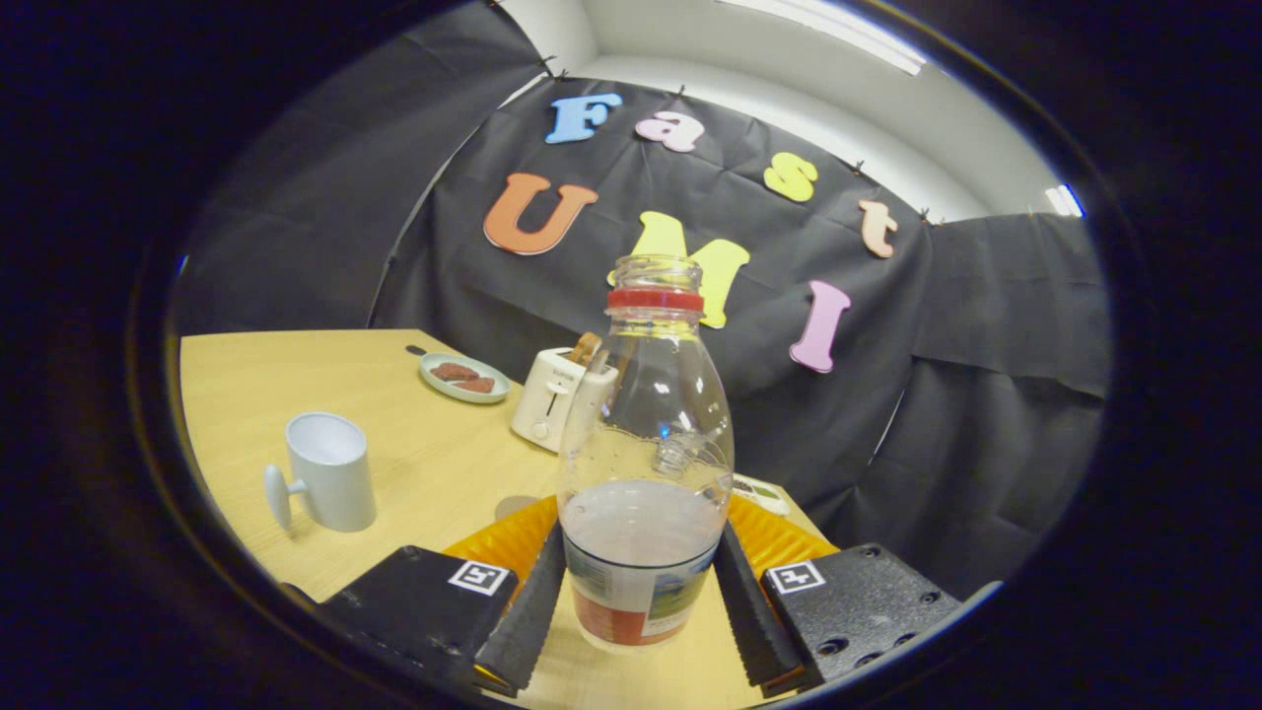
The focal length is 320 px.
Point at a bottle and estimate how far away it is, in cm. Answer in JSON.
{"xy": [646, 440], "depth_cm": 8.8}
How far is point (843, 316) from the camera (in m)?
0.84
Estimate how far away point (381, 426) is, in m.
0.32
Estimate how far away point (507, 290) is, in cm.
79.4
